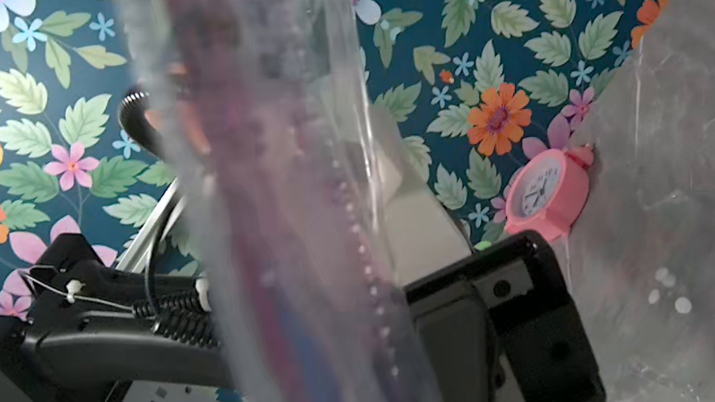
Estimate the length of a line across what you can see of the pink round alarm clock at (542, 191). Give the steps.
Physical size ≈ 10.7 cm
Endpoints: (506, 187), (587, 197)
Apparent size = √((587 - 506)² + (197 - 187)²) = 82 px
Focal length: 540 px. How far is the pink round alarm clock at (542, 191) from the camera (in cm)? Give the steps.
Depth = focal length · physical size / apparent size = 540 · 10.7 / 82 = 70.5 cm
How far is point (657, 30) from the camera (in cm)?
72.0
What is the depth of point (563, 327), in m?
0.172
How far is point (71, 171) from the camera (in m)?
0.730
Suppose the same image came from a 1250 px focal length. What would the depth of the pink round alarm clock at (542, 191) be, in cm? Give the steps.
Depth = focal length · physical size / apparent size = 1250 · 10.7 / 82 = 163.1 cm
